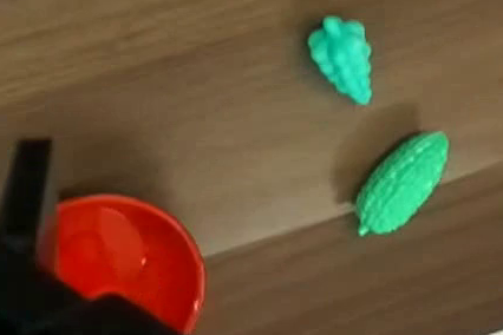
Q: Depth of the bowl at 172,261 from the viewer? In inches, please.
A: 25.9in.
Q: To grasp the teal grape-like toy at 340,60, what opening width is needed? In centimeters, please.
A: 4.0cm.
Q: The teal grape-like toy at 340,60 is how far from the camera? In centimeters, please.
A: 61.3cm.
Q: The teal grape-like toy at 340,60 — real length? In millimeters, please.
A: 57mm.
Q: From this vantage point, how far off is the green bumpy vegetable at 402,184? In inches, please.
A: 26.8in.
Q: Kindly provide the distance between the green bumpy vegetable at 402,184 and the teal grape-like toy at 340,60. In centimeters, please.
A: 13.4cm.
